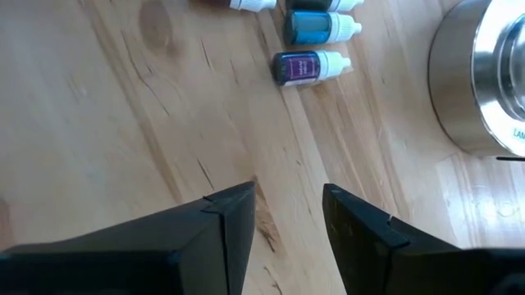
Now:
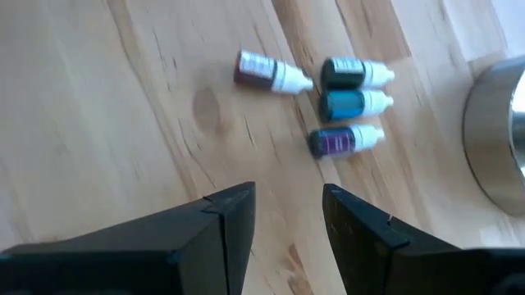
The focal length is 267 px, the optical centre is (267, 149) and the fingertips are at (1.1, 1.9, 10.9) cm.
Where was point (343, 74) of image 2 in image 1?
out of view
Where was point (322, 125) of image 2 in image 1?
[287, 51]
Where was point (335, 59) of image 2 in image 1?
out of view
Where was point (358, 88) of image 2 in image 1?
[325, 9]
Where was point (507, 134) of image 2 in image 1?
[469, 72]
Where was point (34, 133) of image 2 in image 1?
out of view
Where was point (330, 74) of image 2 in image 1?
out of view
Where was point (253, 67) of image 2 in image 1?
out of view
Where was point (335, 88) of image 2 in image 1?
[301, 8]
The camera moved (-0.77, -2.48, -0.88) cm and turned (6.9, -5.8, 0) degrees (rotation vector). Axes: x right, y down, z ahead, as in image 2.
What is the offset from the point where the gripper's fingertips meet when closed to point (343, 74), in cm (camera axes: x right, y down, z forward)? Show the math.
Match in image 1: out of view, so can't triangulate
Depth by eye ≈ 16.4 cm
Right of the camera = (x − centre x) × depth / focal length = (343 − 267) × 16.4 / 267 = 4.7 cm
Down from the camera = (y − centre y) × depth / focal length = (74 − 149) × 16.4 / 267 = -4.6 cm
Offset = (right, down, depth) − fingertips = (4.7, -4.6, 16.4) − (1.1, 1.9, 10.9) = (3.6, -6.5, 5.5) cm
Between the fingers? no
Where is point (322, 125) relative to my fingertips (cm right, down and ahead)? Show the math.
Match in image 1: (287, 51)
Lens distortion: small
Without the rotation = (287, 51) rotated by (-6.9, 5.8, 0) degrees = (313, 85)
Disparity in y = 85 − 125 = -40 px
Pixels from centre = 85 − 149 = -64 px
Depth = (focal length × move down − pixels from centre × move ahead) / disparity = (267 × (-2.48) − (-64) × (-0.88)) / (-40) = (-662.16 − 56.32) / (-40) = -718.48 / (-40) = 18.0 cm
Right of the camera = (x − centre x) × depth / focal length = (322 − 267) × 18.0 / 267 = 3.7 cm
Down from the camera = (y − centre y) × depth / focal length = (125 − 149) × 18.0 / 267 = -1.6 cm
Offset = (right, down, depth) − fingertips = (3.7, -1.6, 18.0) − (1.1, 1.9, 10.9) = (2.6, -3.5, 7.1) cm
Between the fingers? no
